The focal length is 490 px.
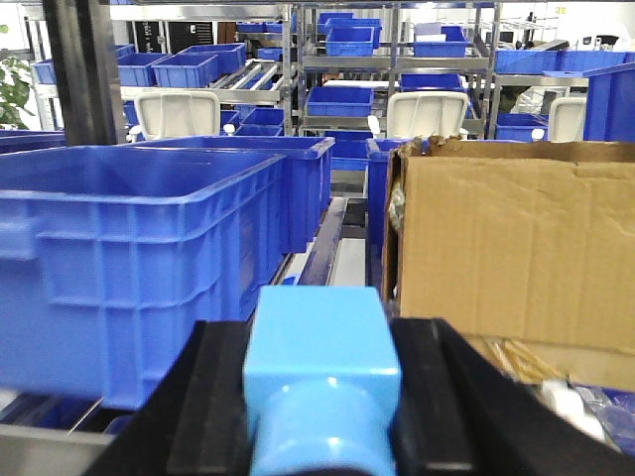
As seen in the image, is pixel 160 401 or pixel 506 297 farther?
pixel 506 297

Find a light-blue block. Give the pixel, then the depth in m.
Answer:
(323, 348), 0.091 m

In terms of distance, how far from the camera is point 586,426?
0.36 m

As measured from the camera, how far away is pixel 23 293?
1.158 ft

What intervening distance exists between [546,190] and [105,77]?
784mm

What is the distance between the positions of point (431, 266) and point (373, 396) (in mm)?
336

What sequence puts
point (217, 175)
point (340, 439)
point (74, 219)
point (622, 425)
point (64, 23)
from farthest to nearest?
point (64, 23)
point (217, 175)
point (622, 425)
point (74, 219)
point (340, 439)

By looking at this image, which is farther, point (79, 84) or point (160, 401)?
point (79, 84)

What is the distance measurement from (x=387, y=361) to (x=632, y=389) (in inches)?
16.12

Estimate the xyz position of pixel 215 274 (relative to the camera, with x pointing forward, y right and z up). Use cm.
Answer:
(40.2, -8.5, -4.4)

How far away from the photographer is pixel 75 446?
29.7cm

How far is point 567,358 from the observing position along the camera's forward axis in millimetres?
405

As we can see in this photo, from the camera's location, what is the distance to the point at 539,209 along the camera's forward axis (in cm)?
38.4

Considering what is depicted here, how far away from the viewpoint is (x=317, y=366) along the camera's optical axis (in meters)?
0.09

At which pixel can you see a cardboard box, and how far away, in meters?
(515, 247), 0.393 meters

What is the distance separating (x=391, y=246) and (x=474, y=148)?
0.922ft

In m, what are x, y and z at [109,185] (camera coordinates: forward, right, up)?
(0.740, -0.316, 0.053)

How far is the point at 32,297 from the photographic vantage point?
0.35 m

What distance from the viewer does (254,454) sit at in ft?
0.27
